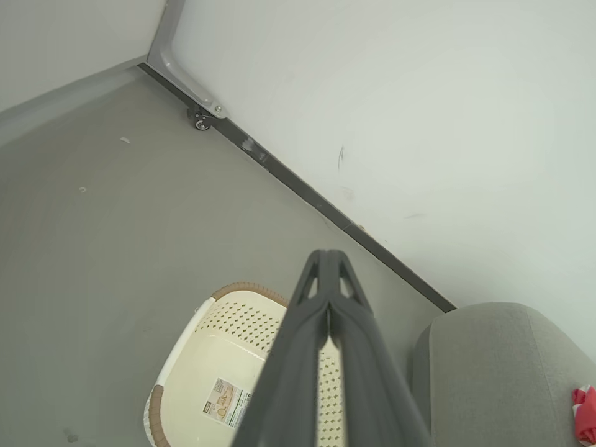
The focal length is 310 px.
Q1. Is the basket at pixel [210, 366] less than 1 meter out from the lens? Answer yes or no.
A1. yes

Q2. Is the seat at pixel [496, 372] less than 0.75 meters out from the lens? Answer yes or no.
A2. yes

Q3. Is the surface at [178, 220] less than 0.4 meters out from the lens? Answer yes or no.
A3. no

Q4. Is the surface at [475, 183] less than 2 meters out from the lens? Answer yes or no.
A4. yes

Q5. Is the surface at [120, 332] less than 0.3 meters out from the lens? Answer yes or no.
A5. no

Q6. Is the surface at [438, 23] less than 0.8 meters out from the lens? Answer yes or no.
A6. yes

